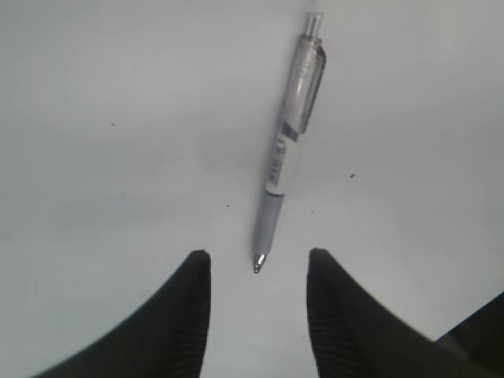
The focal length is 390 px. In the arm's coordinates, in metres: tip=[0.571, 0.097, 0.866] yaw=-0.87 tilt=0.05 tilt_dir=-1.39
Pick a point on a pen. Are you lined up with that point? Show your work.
Pen: pixel (287, 153)
Spot straight below the gripper: (250, 163)
Error right in the picture ≈ 0.020 m
Error up in the picture ≈ 0.008 m
Picture right, in the arm's axes = (cos(yaw), sin(yaw)) = (cos(-0.87), sin(-0.87)) = (0.645, -0.764)
Picture up, in the arm's axes = (-sin(yaw), cos(yaw)) = (0.764, 0.645)
Move = error right * picture right + error up * picture up = 0.020 * (0.645, -0.764) + 0.008 * (0.764, 0.645) = (0.019, -0.010) m
Goal = tip + move = (0.571, 0.097) + (0.019, -0.010) = (0.590, 0.087) m
Length of the move = sqrt(0.019^2 + (-0.010)^2) = 0.021 m
Lined up (within 0.02 m)? 0.021 >= 0.02, so no
